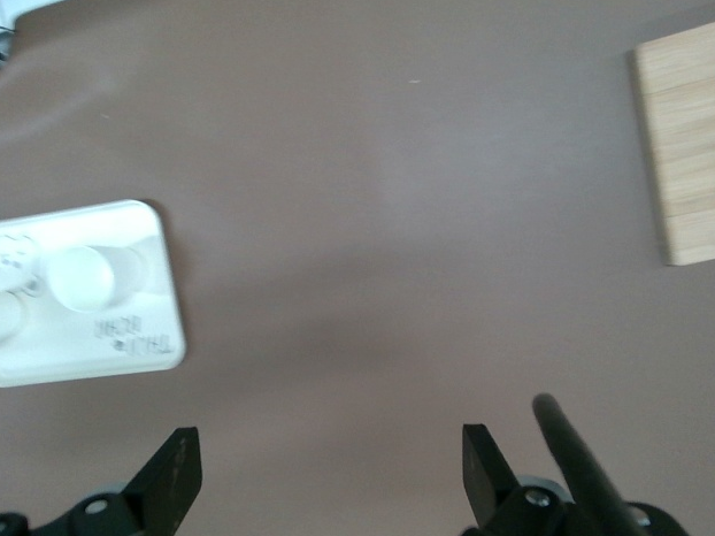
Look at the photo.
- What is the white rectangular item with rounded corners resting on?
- A brownish-grey surface
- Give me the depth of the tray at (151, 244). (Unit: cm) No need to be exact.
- The camera sees the tray at (151, 244) at a depth of 57 cm.
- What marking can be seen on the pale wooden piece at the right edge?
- It has fine wood grain lines running across it.
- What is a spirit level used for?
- It is used to check whether a surface is perfectly horizontal or vertical.
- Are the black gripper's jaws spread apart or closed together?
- Spread apart
